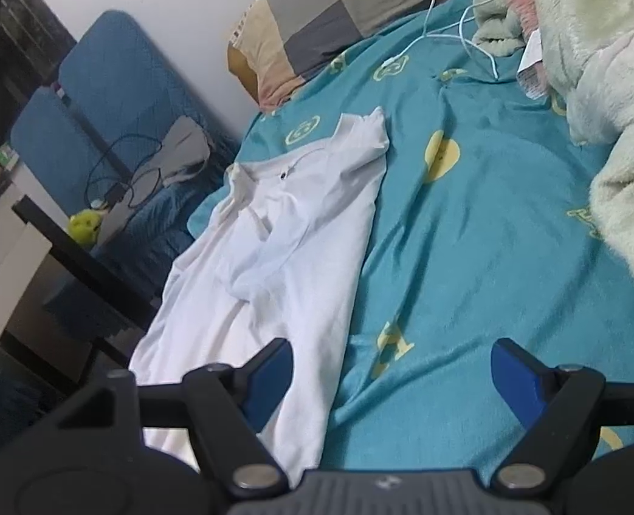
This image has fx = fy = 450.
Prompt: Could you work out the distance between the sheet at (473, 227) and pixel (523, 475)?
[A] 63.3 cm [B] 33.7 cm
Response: [B]

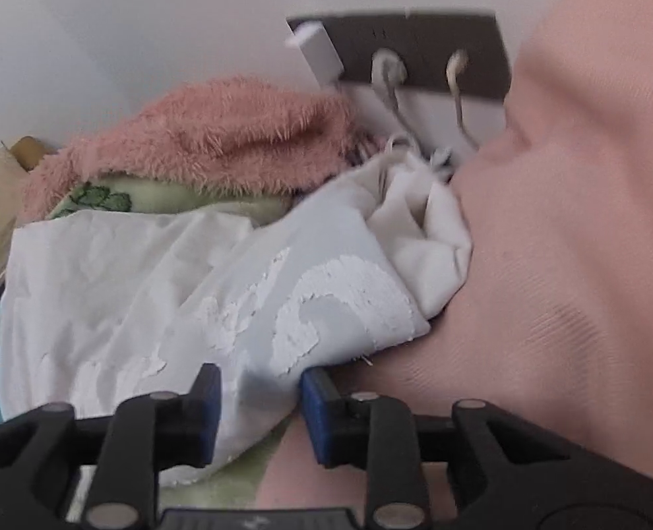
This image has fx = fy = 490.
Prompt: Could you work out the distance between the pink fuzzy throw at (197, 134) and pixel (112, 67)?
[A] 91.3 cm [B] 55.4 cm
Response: [A]

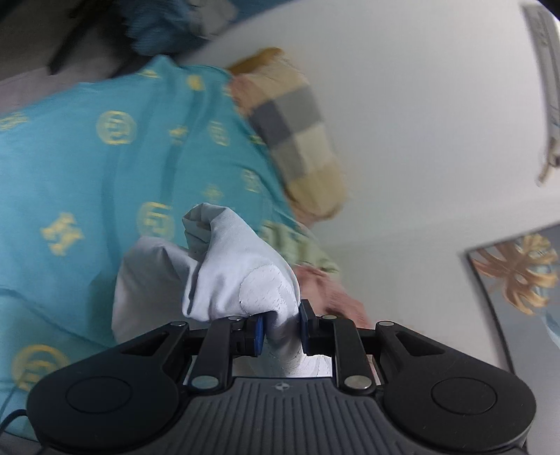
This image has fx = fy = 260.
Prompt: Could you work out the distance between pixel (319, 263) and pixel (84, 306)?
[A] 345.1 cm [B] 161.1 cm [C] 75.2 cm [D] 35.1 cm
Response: [C]

